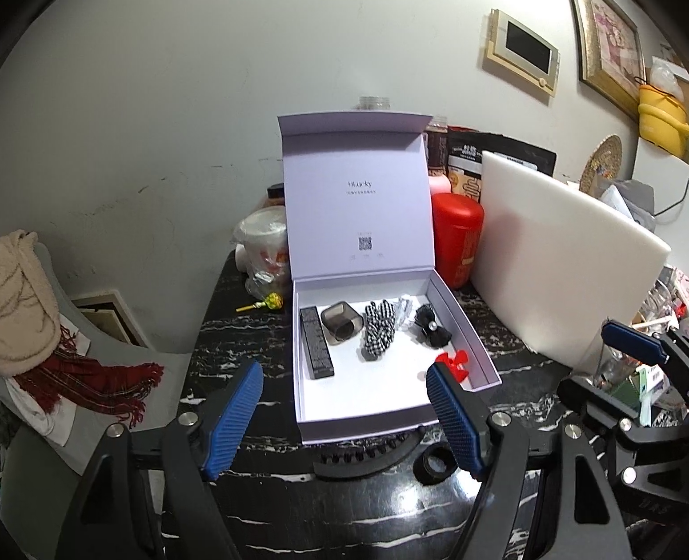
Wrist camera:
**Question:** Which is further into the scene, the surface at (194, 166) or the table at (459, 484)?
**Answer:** The surface at (194, 166) is the farther one.

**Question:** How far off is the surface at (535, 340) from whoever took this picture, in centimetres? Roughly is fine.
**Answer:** Depth: 34 cm.

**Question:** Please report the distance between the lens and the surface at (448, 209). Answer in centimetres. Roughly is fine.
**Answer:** Its depth is about 39 cm.

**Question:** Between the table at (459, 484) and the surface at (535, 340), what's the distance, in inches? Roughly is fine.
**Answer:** Roughly 10 in.

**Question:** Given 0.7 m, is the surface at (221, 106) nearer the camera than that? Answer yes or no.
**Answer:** yes

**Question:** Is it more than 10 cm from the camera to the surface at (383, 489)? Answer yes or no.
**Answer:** yes

